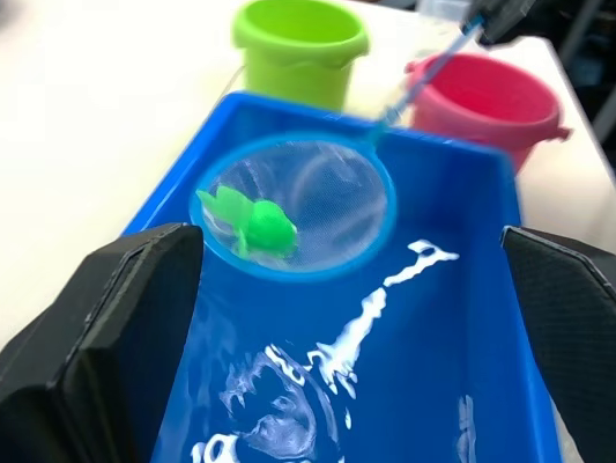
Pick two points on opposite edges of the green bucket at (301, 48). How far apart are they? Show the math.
Physical span ≈ 9.5 cm
Edges: (232, 32), (354, 62)
Span in the image = √((354 - 232)² + (62 - 32)²) = 126 px
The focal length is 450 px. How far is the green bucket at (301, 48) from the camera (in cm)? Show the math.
Depth = focal length × physical span / span in the image = 450 × 9.5 / 126 = 33.9 cm
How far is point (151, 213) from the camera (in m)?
0.186
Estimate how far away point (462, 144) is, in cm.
26.6
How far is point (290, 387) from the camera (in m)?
0.213
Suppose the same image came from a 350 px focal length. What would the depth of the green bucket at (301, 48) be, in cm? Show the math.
Depth = focal length × physical span / span in the image = 350 × 9.5 / 126 = 26.4 cm
